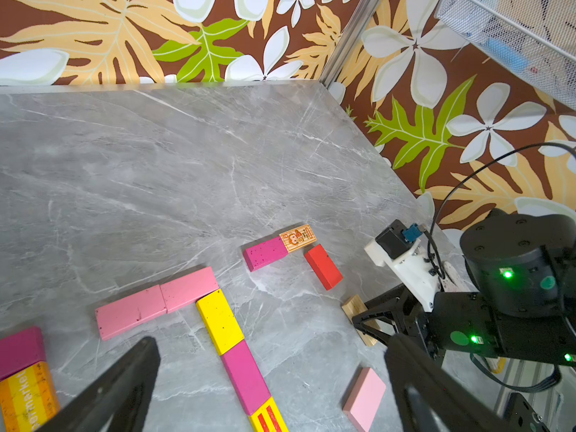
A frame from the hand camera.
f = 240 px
Q: Please determine whether pixel <83, 397> is closer to the camera than pixel <46, 140>. Write 1 for yes and 0 for no.
A: 1
Q: Distance between pixel <422, 311> and pixel <46, 140> please
Round it.
A: Just about 19 inches.
Q: What depth would a depth sensor at the camera report for pixel <172, 73>? Round it.
A: 18 inches or so.
Q: How far would I have to move to get from pixel <269, 62> to pixel <83, 397> in a straight line? Round it.
A: That's roughly 25 inches.
Q: Where along the depth axis is pixel <269, 62>, counting from the camera? Round it.
A: 23 inches from the camera.
Q: Along the camera's viewing axis, how much farther is pixel <255, 86> than pixel <55, 321>? Round it.
A: Depth difference is 13 inches.
